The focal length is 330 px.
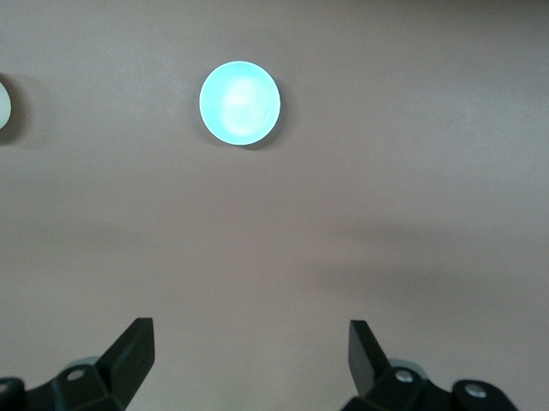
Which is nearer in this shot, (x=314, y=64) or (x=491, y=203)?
(x=314, y=64)

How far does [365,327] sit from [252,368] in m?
0.555

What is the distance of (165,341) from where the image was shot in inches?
24.25

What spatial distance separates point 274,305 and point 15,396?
52.1 centimetres

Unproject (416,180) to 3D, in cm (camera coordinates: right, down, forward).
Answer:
(23.3, -4.4, 55.1)

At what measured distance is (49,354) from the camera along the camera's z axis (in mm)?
626

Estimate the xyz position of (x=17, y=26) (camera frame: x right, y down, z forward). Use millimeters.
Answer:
(-407, -284, 518)

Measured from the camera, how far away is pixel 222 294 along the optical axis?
595 millimetres

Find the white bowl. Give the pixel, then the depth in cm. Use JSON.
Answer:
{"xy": [4, 104], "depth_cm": 52.8}

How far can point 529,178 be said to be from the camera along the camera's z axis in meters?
0.547

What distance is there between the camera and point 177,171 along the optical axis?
55.6cm

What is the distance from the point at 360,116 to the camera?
534 mm

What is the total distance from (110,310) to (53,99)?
378 mm

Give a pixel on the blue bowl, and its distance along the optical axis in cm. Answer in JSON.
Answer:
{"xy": [241, 102], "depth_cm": 52.6}

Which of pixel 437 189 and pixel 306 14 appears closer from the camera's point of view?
pixel 306 14

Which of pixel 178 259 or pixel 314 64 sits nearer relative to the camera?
pixel 314 64

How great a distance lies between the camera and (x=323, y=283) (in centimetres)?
58.8

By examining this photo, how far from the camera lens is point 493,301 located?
0.589 m

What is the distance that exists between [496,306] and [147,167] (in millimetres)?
659
